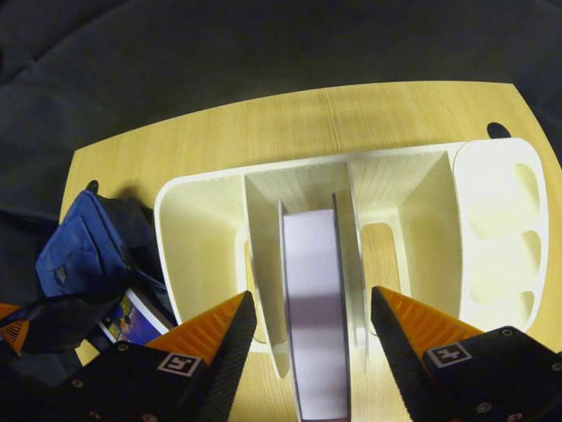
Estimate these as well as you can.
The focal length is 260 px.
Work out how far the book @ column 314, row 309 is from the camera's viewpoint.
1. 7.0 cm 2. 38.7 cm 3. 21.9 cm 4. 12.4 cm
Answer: 4
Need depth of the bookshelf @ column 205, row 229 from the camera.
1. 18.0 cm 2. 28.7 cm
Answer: 2
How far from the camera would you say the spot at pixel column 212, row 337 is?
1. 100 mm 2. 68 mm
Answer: 1
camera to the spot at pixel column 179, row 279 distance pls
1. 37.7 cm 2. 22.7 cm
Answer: 2
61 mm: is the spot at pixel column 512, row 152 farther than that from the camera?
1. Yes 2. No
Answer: 1
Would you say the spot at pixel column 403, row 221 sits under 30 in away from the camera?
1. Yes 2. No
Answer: 1
